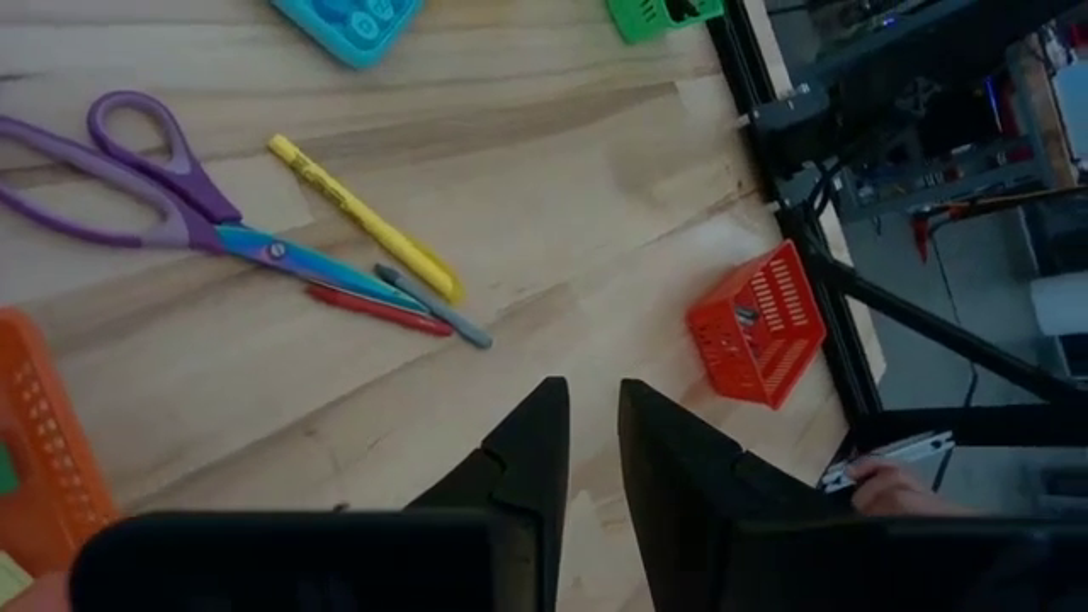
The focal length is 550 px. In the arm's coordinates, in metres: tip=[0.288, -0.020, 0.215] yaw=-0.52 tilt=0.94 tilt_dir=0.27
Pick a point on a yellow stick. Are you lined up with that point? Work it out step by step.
Yellow stick: pixel (362, 216)
Where the gripper would land if lowered vertically: (252, 439)
Error right in the picture ≈ 0.040 m
Error up in the picture ≈ 0.124 m
Picture right, in the arm's axes = (cos(yaw), sin(yaw)) = (cos(-0.52), sin(-0.52)) = (0.868, -0.497)
Picture up, in the arm's axes = (-sin(yaw), cos(yaw)) = (0.497, 0.868)
Move = error right × picture right + error up × picture up = 0.040 × (0.868, -0.497) + 0.124 × (0.497, 0.868) = (0.096, 0.088) m
Target = tip + move = (0.288, -0.020) + (0.096, 0.088) = (0.384, 0.068) m
Length of the move = √(0.096² + 0.088²) = 0.130 m
Lined up (within 0.02 m)? 0.130 ≥ 0.02, so no
